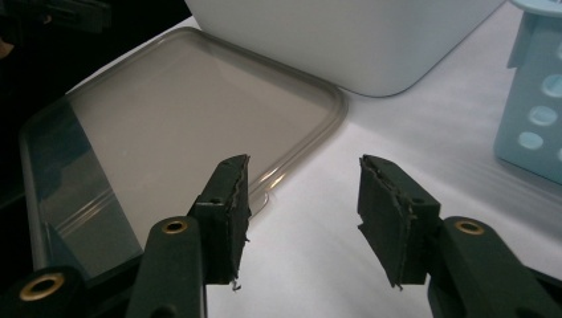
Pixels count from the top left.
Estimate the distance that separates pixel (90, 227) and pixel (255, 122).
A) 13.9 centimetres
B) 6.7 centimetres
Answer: A
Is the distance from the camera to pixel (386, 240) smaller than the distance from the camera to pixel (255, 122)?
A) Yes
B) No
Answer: A
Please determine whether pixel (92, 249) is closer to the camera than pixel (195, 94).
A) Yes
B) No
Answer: A
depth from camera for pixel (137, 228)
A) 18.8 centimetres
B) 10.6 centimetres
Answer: A
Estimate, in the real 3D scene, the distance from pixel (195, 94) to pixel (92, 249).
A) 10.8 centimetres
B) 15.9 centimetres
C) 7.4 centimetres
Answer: B
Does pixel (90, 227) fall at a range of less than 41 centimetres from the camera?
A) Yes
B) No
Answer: A
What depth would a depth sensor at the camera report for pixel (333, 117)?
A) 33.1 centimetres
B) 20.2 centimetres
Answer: B
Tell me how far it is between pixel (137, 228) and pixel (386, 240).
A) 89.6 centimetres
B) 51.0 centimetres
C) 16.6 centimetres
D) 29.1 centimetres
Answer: C
